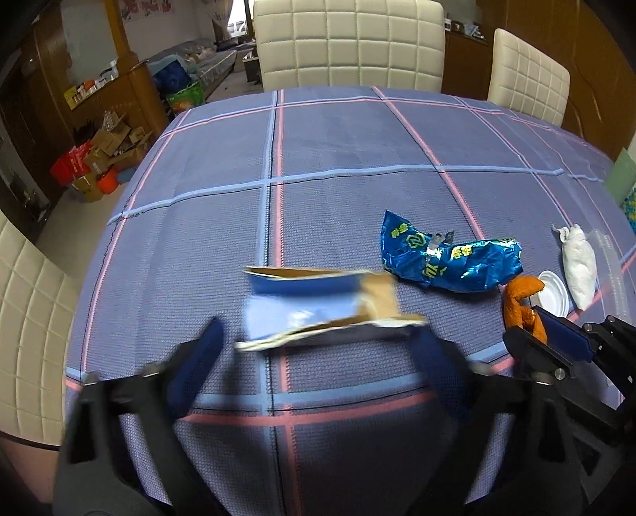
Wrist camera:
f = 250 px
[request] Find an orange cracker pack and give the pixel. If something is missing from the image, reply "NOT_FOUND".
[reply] NOT_FOUND
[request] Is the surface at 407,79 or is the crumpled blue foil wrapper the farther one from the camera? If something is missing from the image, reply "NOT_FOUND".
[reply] The farther one is the surface at 407,79.
